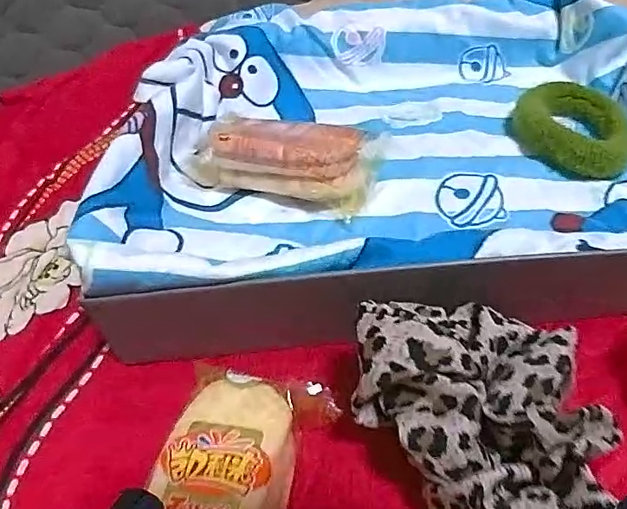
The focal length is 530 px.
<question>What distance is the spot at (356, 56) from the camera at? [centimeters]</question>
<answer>34.6 cm</answer>
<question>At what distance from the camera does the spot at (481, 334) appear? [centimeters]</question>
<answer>15.4 cm</answer>
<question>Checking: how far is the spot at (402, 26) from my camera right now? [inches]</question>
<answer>13.3 in</answer>
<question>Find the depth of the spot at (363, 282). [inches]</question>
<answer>7.0 in</answer>
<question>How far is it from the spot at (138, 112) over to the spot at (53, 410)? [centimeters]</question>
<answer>14.5 cm</answer>
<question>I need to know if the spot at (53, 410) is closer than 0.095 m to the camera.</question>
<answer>no</answer>
